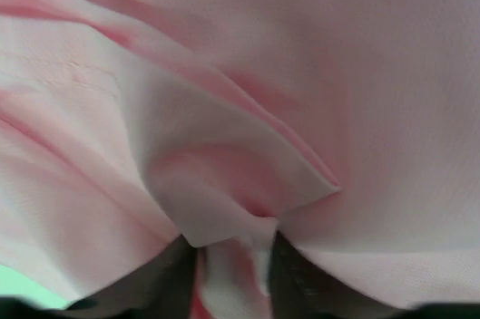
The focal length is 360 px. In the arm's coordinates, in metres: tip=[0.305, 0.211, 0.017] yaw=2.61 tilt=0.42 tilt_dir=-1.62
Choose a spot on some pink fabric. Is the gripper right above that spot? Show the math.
Pink fabric: pixel (125, 112)
Spot straight below the gripper: (229, 238)
Error right in the image ~ -0.030 m
Error up in the image ~ 0.057 m
Image right, in the arm's axes = (cos(yaw), sin(yaw)) = (cos(2.61), sin(2.61)) = (-0.862, 0.507)
Image up, in the arm's axes = (-sin(yaw), cos(yaw)) = (-0.507, -0.862)
Move = error right * image right + error up * image up = -0.030 * (-0.862, 0.507) + 0.057 * (-0.507, -0.862) = (-0.003, -0.064) m
Target = tip + move = (0.305, 0.211) + (-0.003, -0.064) = (0.302, 0.147) m
Distance to move = sqrt((-0.003)**2 + (-0.064)**2) = 0.064 m
Lined up (within 0.02 m)? 0.064 >= 0.02, so no
